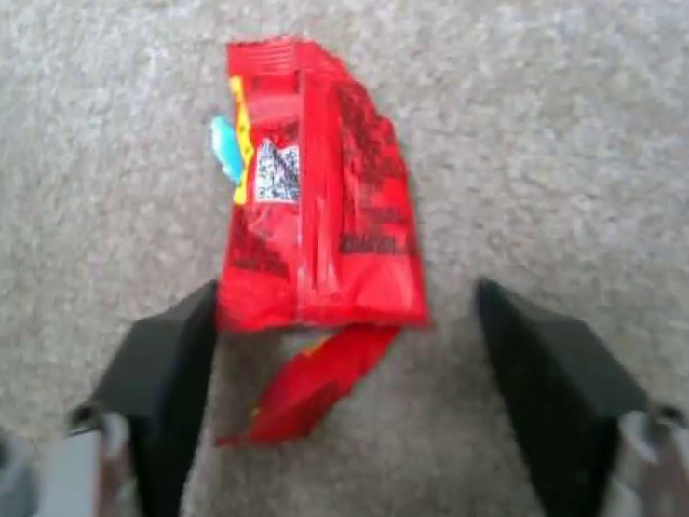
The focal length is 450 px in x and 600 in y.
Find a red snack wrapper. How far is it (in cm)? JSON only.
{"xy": [317, 201], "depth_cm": 11.9}
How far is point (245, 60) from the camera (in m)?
0.13
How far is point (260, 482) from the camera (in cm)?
11.8
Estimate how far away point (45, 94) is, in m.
0.15
